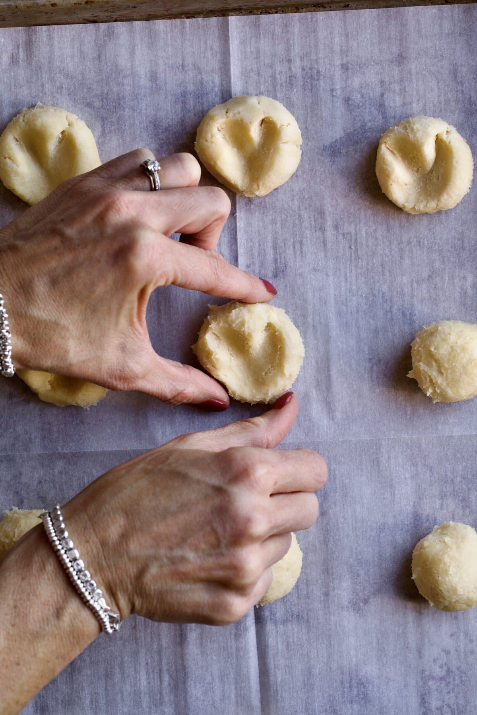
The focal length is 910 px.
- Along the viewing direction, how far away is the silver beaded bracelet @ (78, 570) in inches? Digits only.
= 14.2
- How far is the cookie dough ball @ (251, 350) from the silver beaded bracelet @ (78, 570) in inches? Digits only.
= 6.0
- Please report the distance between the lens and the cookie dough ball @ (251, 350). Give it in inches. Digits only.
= 18.2
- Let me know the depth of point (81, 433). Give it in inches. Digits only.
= 18.4
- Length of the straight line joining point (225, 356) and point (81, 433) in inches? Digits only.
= 3.3
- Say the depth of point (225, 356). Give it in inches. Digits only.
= 18.2
